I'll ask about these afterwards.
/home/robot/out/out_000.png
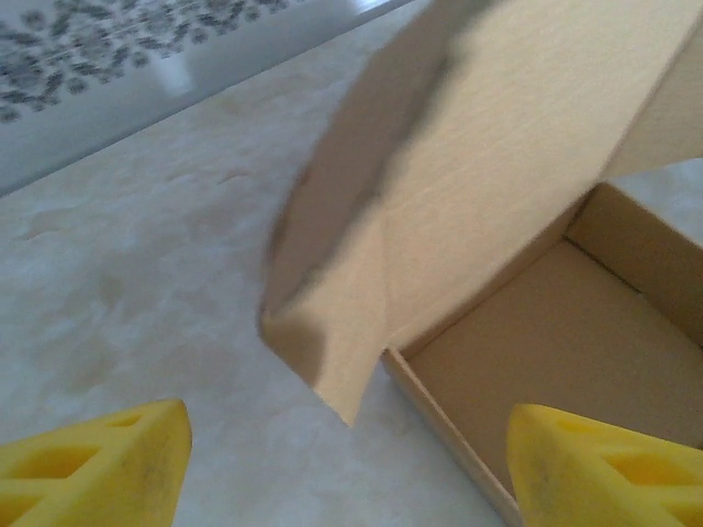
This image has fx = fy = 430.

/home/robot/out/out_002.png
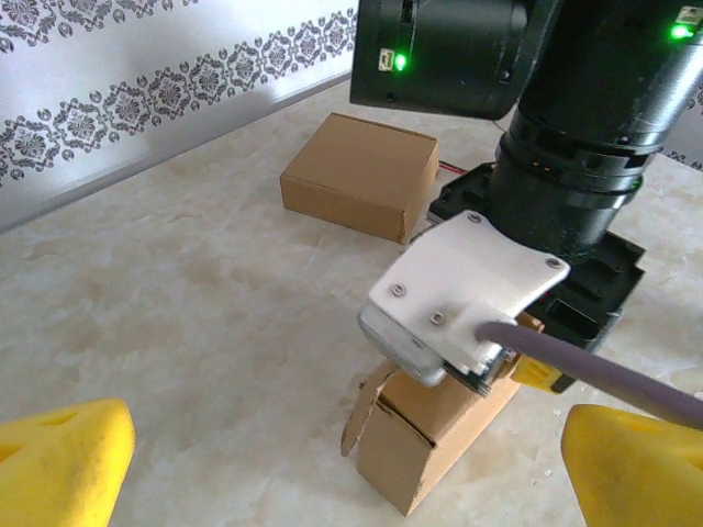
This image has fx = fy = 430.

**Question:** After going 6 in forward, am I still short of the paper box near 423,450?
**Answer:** No.

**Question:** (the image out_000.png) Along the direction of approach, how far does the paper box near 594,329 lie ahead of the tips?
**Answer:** Roughly 5.5 in.

